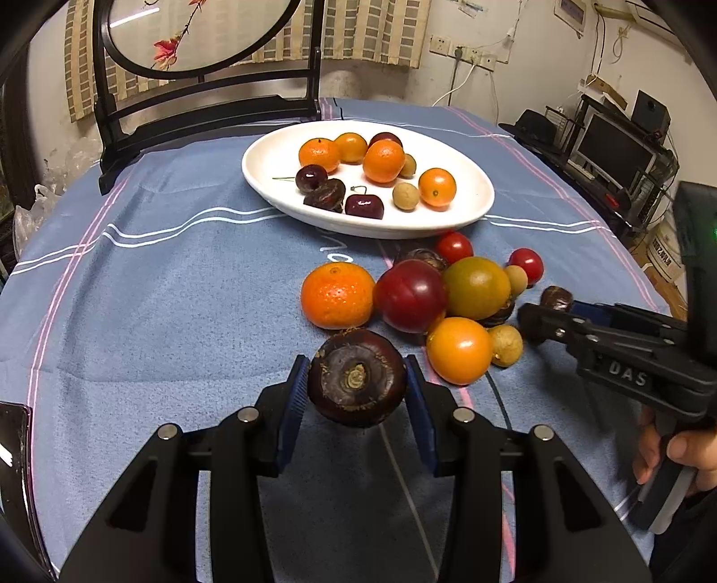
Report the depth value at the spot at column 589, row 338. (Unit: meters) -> I'd say 0.097m.
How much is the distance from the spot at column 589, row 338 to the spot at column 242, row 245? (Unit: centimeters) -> The distance is about 23.1cm.
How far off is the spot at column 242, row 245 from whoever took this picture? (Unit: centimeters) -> Looks like 19.6cm.
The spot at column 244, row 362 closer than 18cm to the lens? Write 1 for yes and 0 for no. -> 1
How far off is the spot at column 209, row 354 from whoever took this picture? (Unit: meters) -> Around 0.141m.
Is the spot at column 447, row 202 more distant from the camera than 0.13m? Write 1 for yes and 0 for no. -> 1
